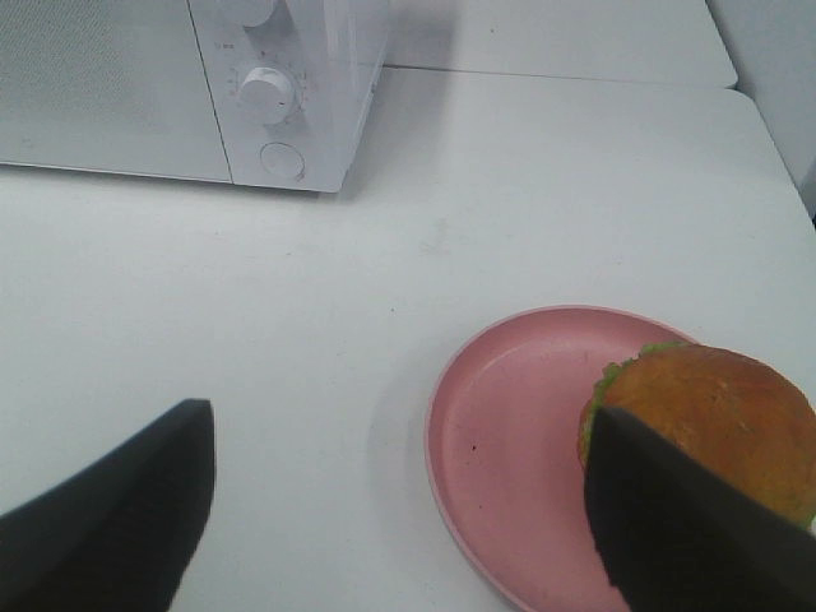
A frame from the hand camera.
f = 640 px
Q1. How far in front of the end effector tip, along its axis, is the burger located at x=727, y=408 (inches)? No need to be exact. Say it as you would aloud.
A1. Six inches.

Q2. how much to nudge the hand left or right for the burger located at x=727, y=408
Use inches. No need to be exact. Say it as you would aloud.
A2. Right by six inches.

